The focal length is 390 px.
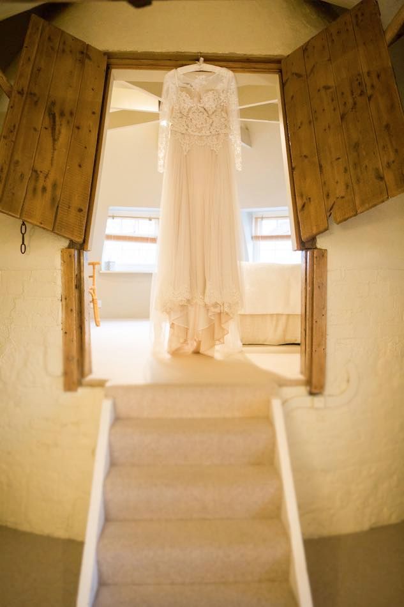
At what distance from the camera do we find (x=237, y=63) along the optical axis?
2385 mm

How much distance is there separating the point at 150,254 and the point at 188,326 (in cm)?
369

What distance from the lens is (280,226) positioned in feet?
21.2

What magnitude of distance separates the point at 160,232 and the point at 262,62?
1.23 m

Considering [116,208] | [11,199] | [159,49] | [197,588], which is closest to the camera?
[197,588]

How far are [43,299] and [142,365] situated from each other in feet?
2.65

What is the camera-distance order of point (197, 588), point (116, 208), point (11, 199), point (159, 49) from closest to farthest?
1. point (197, 588)
2. point (11, 199)
3. point (159, 49)
4. point (116, 208)

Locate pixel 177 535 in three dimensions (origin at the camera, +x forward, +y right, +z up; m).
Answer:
(1.69, -0.11, -1.01)

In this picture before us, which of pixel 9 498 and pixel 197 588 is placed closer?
pixel 197 588

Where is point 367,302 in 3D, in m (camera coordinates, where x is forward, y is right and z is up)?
(2.25, 0.95, 0.01)

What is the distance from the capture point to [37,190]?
2.02m

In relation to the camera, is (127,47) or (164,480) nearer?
(164,480)

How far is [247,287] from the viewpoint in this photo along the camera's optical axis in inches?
134

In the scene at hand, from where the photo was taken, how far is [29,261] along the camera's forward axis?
2.21 meters

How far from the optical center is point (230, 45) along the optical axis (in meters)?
2.35

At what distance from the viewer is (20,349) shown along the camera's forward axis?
2225 mm

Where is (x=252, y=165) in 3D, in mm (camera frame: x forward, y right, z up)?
(5961, 770, 2110)

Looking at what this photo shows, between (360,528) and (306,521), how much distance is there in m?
0.33

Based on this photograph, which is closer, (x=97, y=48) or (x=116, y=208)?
(x=97, y=48)

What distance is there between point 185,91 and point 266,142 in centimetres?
346

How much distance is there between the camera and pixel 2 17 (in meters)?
2.40

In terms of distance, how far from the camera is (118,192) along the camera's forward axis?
5.92 meters

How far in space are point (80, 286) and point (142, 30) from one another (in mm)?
1568
